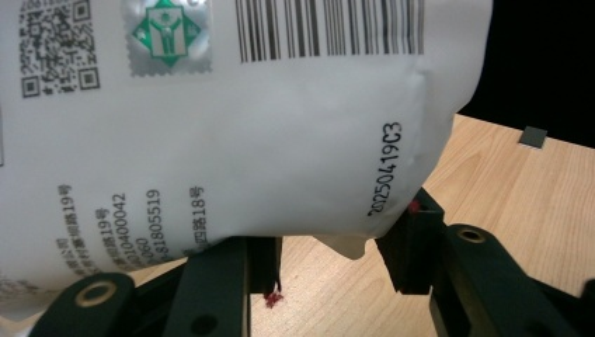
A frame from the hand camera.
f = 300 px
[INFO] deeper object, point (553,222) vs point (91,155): Point (553,222)
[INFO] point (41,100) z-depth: 4.9 centimeters
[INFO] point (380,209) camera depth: 6.3 centimeters
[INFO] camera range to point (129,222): 5.6 centimeters
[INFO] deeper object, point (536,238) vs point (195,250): Point (536,238)
